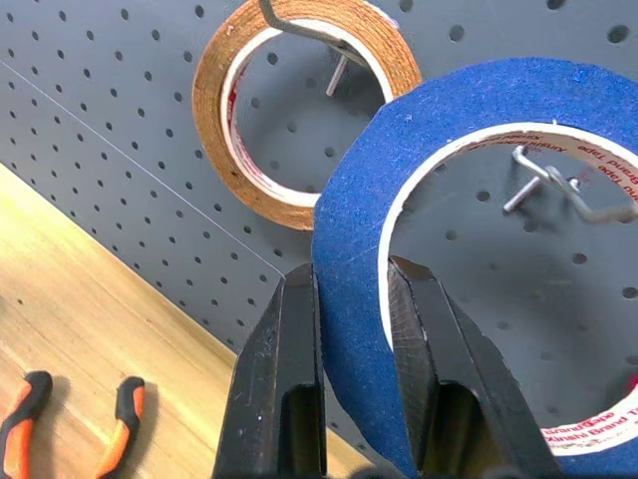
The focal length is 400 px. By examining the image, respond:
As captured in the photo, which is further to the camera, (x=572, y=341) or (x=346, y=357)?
(x=572, y=341)

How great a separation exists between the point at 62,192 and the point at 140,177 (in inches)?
3.81

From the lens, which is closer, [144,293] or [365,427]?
[365,427]

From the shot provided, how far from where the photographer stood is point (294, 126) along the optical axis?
199 mm

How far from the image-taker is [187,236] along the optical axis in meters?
0.27

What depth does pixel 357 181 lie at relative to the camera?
9.5 cm

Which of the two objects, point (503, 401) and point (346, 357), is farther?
point (346, 357)

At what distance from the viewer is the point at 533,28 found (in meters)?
0.14

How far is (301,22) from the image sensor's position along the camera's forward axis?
0.14m

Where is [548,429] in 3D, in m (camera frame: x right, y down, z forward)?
(0.060, 0.049, 0.099)

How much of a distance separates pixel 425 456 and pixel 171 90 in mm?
221

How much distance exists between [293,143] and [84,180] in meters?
0.18

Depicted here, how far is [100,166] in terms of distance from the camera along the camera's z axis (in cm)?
27.7

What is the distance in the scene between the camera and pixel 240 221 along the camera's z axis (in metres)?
0.24

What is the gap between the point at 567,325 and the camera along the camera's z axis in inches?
6.87

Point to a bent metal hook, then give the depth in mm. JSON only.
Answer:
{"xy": [566, 188], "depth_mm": 149}

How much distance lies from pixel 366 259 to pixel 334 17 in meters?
0.10

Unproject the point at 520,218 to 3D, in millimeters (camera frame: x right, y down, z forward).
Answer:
(87, -9, 164)
